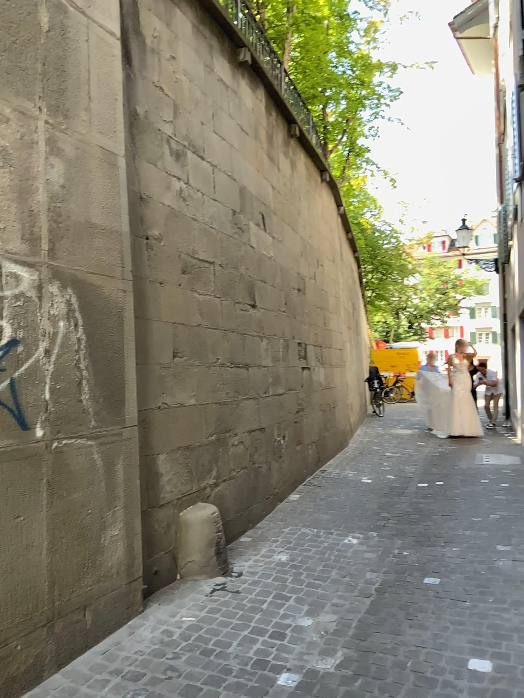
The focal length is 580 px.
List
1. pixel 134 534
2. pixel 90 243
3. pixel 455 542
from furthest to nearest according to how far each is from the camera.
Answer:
pixel 455 542, pixel 134 534, pixel 90 243

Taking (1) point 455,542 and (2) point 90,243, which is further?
(1) point 455,542

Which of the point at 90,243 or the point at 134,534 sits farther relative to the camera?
the point at 134,534

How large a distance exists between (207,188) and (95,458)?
8.52 ft

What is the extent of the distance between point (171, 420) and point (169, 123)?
2194 millimetres

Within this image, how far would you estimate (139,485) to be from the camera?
3.68 meters

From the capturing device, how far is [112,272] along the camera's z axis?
3432mm

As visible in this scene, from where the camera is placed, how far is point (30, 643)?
2760 mm

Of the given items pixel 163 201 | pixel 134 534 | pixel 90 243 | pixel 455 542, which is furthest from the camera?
pixel 455 542

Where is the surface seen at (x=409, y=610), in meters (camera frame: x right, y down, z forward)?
(0.86, 1.55, 3.42)

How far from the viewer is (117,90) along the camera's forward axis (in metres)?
3.56

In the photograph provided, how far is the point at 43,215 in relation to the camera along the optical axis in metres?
2.92

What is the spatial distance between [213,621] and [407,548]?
1.76m

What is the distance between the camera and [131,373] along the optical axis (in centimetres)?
351

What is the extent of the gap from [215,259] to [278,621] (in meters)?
2.83

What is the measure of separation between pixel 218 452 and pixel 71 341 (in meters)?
1.97

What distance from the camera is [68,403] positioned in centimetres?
306

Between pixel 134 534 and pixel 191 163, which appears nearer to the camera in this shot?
pixel 134 534

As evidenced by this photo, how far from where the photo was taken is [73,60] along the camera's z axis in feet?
10.6

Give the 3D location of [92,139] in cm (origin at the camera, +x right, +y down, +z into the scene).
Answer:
(-97, -119, 333)

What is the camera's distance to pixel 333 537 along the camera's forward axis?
478cm

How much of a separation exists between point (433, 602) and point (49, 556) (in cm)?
223

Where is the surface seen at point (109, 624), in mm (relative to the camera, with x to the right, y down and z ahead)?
(-858, 1549, 3252)
